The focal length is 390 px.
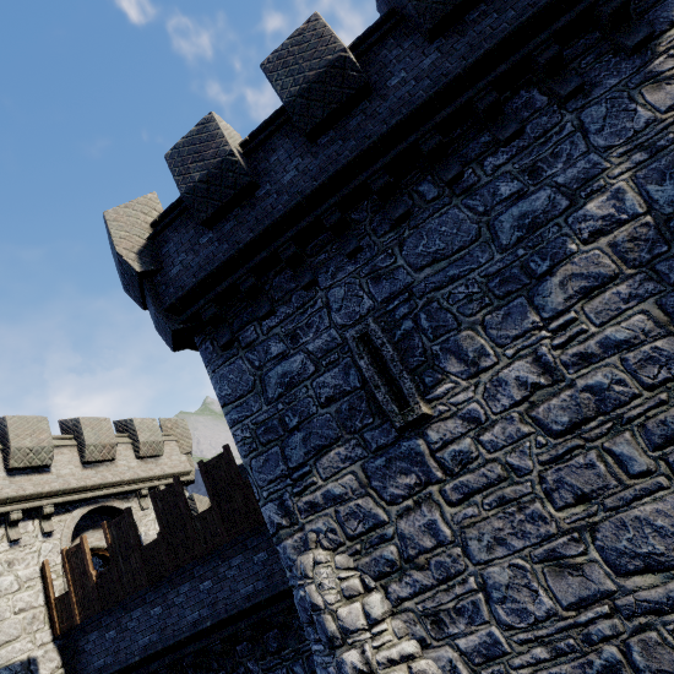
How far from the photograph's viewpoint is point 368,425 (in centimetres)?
636

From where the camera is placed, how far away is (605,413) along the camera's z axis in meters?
5.20

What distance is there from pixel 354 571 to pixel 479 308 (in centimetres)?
452

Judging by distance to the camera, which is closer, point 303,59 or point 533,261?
point 533,261

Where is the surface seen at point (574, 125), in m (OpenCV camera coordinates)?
(3.56, -3.16, 6.14)

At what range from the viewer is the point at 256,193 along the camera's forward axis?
7.63 m

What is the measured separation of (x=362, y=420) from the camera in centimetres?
642

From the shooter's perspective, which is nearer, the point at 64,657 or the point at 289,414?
the point at 289,414

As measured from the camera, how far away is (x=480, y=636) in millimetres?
5169

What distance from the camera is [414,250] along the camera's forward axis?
6.69 metres

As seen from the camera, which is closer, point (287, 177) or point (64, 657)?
point (287, 177)

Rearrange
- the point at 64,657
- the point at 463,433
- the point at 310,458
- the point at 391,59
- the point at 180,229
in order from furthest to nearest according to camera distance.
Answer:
the point at 64,657
the point at 180,229
the point at 391,59
the point at 310,458
the point at 463,433

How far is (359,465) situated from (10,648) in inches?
481

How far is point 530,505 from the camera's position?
17.4 ft

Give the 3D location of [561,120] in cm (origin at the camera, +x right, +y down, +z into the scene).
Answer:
(342, -328, 622)

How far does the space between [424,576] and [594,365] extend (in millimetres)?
3814

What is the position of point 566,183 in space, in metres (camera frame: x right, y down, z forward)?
(3.40, -2.26, 6.00)

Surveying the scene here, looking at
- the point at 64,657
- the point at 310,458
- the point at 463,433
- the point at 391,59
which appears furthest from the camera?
the point at 64,657

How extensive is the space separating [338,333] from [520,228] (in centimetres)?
328

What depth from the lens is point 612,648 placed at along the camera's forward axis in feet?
15.3

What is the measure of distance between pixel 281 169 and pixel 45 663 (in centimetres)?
1497

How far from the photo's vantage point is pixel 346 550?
607cm

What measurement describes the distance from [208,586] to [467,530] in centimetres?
781
